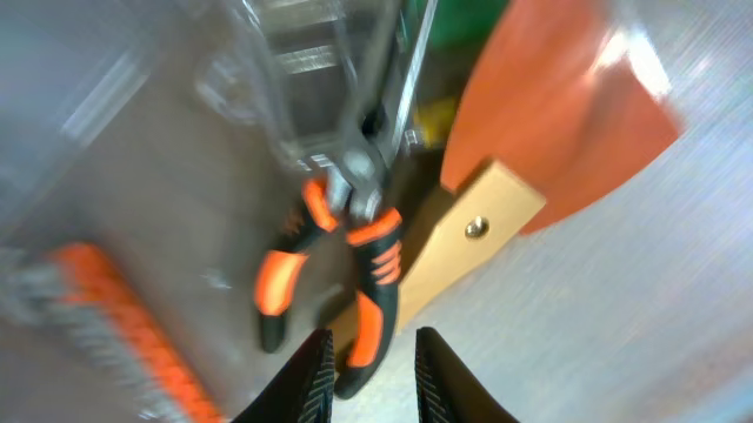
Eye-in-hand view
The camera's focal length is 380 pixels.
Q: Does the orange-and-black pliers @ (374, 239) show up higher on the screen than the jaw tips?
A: yes
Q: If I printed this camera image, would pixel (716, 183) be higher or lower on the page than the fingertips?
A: higher
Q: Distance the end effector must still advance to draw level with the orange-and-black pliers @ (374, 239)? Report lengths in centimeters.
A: 4.5 cm
